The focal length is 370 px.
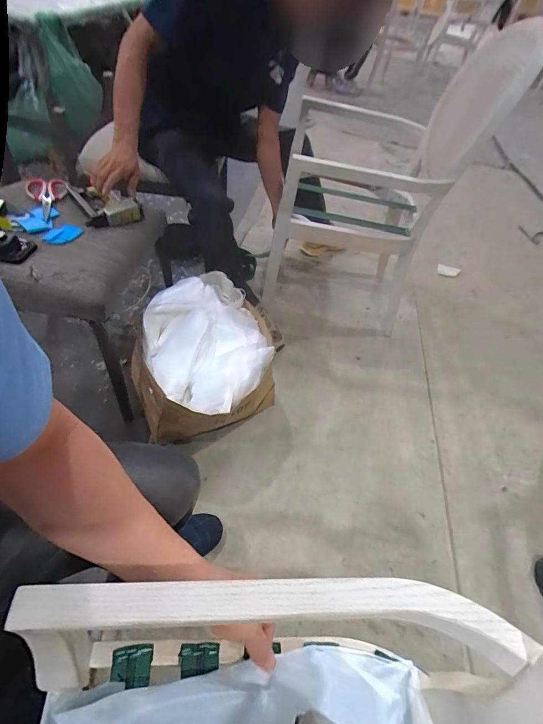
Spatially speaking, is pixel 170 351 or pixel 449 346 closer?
pixel 170 351

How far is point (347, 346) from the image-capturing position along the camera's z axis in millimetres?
1416

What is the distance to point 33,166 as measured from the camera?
6.348ft

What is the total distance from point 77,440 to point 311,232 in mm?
975

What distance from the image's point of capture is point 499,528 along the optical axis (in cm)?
103.9

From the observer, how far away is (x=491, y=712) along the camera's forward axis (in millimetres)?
363

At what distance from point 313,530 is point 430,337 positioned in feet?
3.075

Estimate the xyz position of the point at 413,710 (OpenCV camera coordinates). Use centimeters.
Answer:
(16.8, 41.3, 44.2)

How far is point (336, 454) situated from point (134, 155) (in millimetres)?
1000

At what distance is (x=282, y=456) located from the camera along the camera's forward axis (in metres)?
1.096

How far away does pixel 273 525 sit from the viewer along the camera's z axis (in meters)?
0.966

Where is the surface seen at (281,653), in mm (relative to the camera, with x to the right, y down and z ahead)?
(12, 347, 443)

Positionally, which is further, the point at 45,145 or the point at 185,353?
the point at 45,145

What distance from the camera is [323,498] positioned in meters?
1.015

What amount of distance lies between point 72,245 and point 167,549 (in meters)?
0.742

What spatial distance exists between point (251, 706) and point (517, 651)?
0.919 feet

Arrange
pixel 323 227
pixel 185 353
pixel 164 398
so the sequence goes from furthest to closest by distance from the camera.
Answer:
pixel 323 227
pixel 185 353
pixel 164 398

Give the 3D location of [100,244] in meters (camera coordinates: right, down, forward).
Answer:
(-0.403, -0.276, 0.878)

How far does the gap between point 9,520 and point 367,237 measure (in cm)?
109.9

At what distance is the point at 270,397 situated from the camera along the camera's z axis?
116.4 centimetres

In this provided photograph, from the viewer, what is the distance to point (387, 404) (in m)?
1.278

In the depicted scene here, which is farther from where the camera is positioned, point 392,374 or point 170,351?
point 392,374

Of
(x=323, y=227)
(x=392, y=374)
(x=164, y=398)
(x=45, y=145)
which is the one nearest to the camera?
(x=164, y=398)
